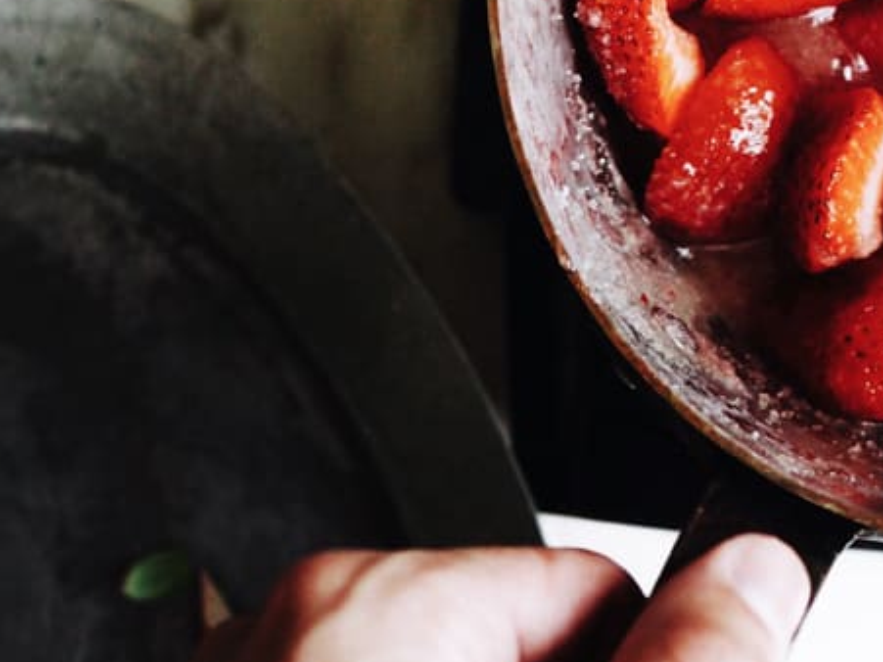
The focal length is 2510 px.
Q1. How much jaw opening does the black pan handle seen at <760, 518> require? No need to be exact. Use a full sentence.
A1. The real width of the black pan handle seen at <760, 518> is roughly 3 centimeters.

